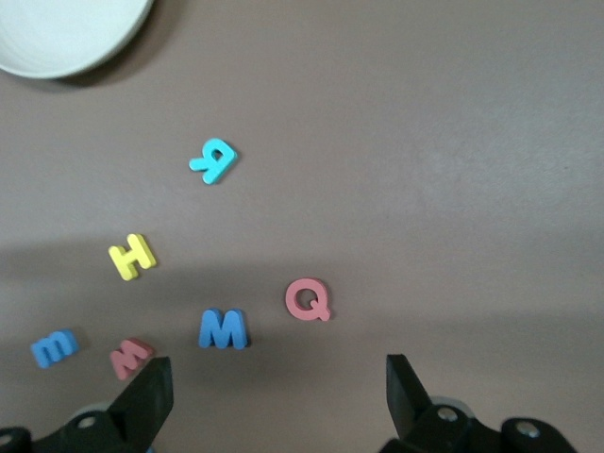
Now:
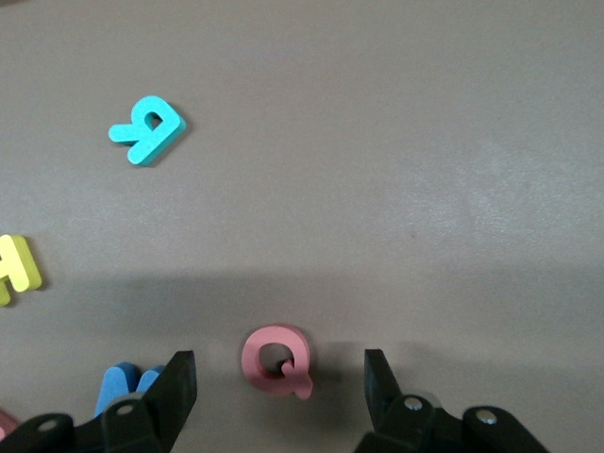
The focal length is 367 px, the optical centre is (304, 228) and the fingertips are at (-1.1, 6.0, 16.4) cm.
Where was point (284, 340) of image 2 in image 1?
[311, 287]
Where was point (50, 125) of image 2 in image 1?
[150, 161]
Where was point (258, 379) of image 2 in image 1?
[296, 311]
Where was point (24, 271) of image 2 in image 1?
[146, 256]
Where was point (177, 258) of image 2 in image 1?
[239, 241]
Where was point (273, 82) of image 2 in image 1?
[291, 123]
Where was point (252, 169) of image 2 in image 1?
[282, 181]
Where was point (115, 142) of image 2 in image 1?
[193, 170]
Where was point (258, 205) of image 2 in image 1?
[287, 204]
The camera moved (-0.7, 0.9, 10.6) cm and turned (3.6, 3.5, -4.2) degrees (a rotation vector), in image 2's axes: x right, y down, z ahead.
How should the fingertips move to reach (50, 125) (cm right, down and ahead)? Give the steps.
In image 1: (150, 161)
Lens distortion: small
Without the rotation = (150, 161) rotated by (-3.6, -3.5, 4.2) degrees = (129, 171)
Parallax in x = 129 - 50 = 79 px
Pixels from centre = 129 - 304 = -175 px
Depth = (focal length * move right - pixels from centre * move ahead) / parallax = (367 * (-0.7) - (-175) * 10.6) / 79 = (-256.9 - (-1855)) / 79 = 1598.1 / 79 = 20.2 cm
Right of the camera = (x - centre x) * depth / focal length = (50 - 304) * 20.2 / 367 = -14.0 cm
Down from the camera = (y - centre y) * depth / focal length = (125 - 228) * 20.2 / 367 = -5.7 cm
Offset = (right, down, depth) - fingertips = (-14.0, -5.7, 20.2) - (-1.1, 6.0, 16.4) = (-12.9, -11.7, 3.8) cm
Between the fingers? no
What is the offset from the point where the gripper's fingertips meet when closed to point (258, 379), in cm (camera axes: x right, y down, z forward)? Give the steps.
In image 1: (296, 311)
Lens distortion: small
Without the rotation = (296, 311) rotated by (-3.6, -3.5, 4.2) degrees = (266, 334)
Parallax in y = 334 - 379 = -45 px
Pixels from centre = 334 - 228 = 106 px
Depth = (focal length * move down - pixels from centre * move ahead) / parallax = (367 * 0.9 - 106 * 10.6) / (-45) = (330.3 - 1123.6) / (-45) = -793.3 / (-45) = 17.6 cm
Right of the camera = (x - centre x) * depth / focal length = (258 - 304) * 17.6 / 367 = -2.2 cm
Down from the camera = (y - centre y) * depth / focal length = (379 - 228) * 17.6 / 367 = 7.2 cm
Offset = (right, down, depth) - fingertips = (-2.2, 7.2, 17.6) - (-1.1, 6.0, 16.4) = (-1.1, 1.2, 1.2) cm
Between the fingers? maybe
